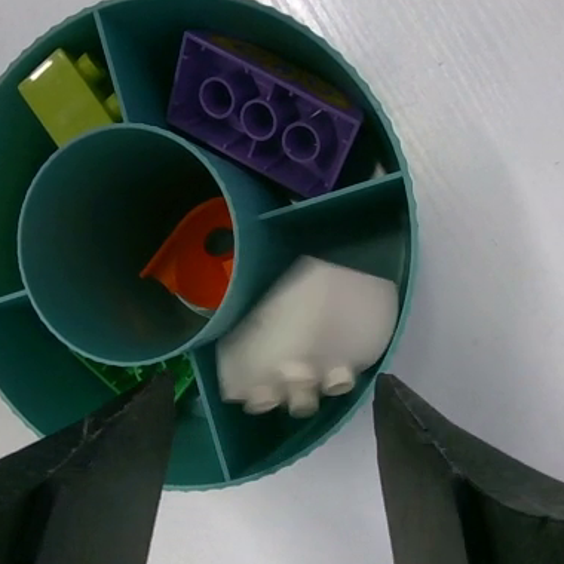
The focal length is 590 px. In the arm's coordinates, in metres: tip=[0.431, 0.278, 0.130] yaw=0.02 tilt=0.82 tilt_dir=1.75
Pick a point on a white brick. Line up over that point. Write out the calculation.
White brick: pixel (303, 331)
Spot straight below the gripper: (271, 385)
Error right in the picture: about 0.011 m
Error up in the picture: about 0.016 m
Picture right, in the arm's axes = (cos(yaw), sin(yaw)) = (cos(0.02), sin(0.02)) = (1.000, 0.020)
Picture up, in the arm's axes = (-sin(yaw), cos(yaw)) = (-0.020, 1.000)
Move = error right * picture right + error up * picture up = 0.011 * (1.000, 0.020) + 0.016 * (-0.020, 1.000) = (0.011, 0.016) m
New position = tip + move = (0.431, 0.278) + (0.011, 0.016) = (0.442, 0.294) m
Distance to move = sqrt(0.011^2 + 0.016^2) = 0.019 m
Lined up before moving (within 0.02 m)? 0.019 < 0.02, so yes
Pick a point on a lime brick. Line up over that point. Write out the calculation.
Lime brick: pixel (70, 92)
Spot straight below the gripper: (271, 385)
Error right in the picture: about -0.067 m
Error up in the picture: about 0.084 m
Picture right, in the arm's axes = (cos(yaw), sin(yaw)) = (cos(0.02), sin(0.02)) = (1.000, 0.020)
Picture up, in the arm's axes = (-sin(yaw), cos(yaw)) = (-0.020, 1.000)
Move = error right * picture right + error up * picture up = -0.067 * (1.000, 0.020) + 0.084 * (-0.020, 1.000) = (-0.069, 0.083) m
New position = tip + move = (0.431, 0.278) + (-0.069, 0.083) = (0.362, 0.361) m
Distance to move = sqrt((-0.069)^2 + 0.083^2) = 0.108 m
Lined up before moving (within 0.02 m)? 0.108 >= 0.02, so no
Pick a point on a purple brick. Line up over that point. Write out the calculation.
Purple brick: pixel (263, 116)
Spot straight below the gripper: (271, 385)
Error right in the picture: about -0.012 m
Error up in the picture: about 0.081 m
Picture right, in the arm's axes = (cos(yaw), sin(yaw)) = (cos(0.02), sin(0.02)) = (1.000, 0.020)
Picture up, in the arm's axes = (-sin(yaw), cos(yaw)) = (-0.020, 1.000)
Move = error right * picture right + error up * picture up = -0.012 * (1.000, 0.020) + 0.081 * (-0.020, 1.000) = (-0.014, 0.081) m
New position = tip + move = (0.431, 0.278) + (-0.014, 0.081) = (0.417, 0.359) m
Distance to move = sqrt((-0.014)^2 + 0.081^2) = 0.082 m
Lined up before moving (within 0.02 m)? 0.082 >= 0.02, so no
